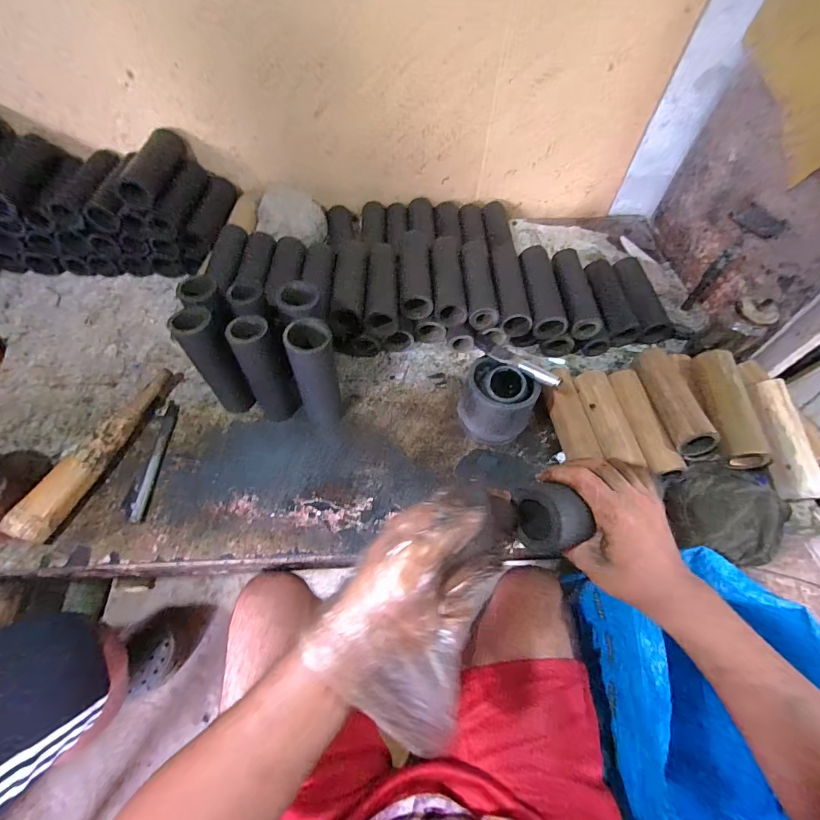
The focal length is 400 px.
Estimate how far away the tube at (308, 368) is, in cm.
56.5
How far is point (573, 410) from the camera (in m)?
0.596
